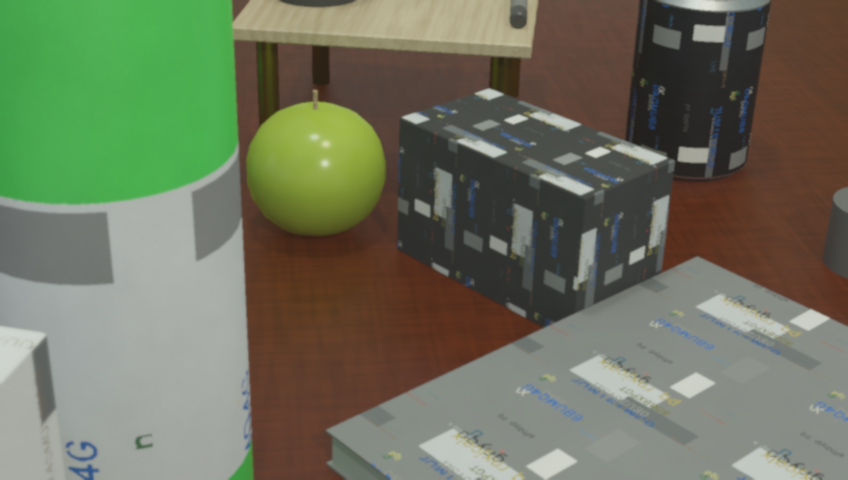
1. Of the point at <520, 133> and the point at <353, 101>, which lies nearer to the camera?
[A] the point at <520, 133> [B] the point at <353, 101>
A
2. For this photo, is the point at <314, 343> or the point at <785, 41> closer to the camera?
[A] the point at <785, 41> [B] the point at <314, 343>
B
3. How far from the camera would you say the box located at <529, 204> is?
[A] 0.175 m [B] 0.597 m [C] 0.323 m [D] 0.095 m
B
